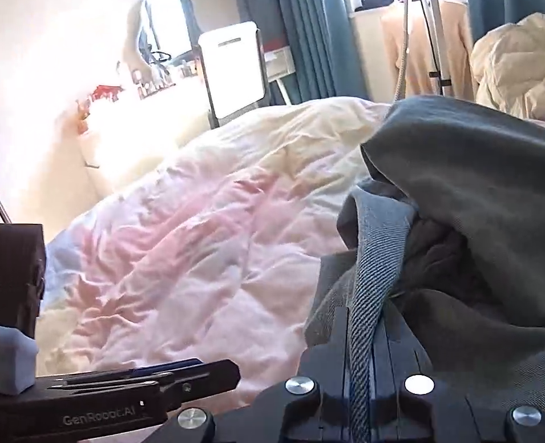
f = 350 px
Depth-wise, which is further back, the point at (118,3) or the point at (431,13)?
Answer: point at (118,3)
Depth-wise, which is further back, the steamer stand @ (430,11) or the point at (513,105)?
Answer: steamer stand @ (430,11)
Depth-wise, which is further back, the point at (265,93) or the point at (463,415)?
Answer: point at (265,93)
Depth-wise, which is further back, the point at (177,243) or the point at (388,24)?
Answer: point at (388,24)
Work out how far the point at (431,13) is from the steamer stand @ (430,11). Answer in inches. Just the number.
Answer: 0.3
